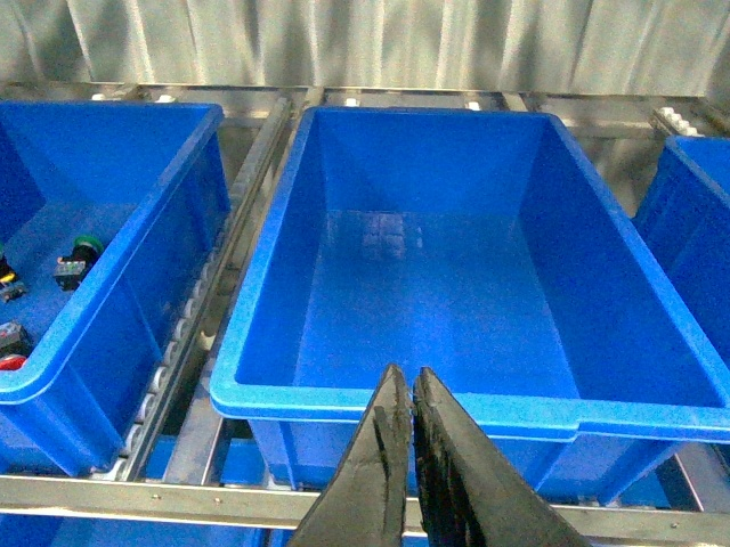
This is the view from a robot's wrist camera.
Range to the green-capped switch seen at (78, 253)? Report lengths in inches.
Maybe 24 in.
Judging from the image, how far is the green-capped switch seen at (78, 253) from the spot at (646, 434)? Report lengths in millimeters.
About 665 mm apart.
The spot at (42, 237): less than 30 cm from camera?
no
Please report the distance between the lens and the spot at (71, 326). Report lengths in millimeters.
I'd say 330 mm.
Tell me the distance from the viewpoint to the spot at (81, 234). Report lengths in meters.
The depth is 0.68 m.
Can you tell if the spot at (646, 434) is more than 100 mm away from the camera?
yes
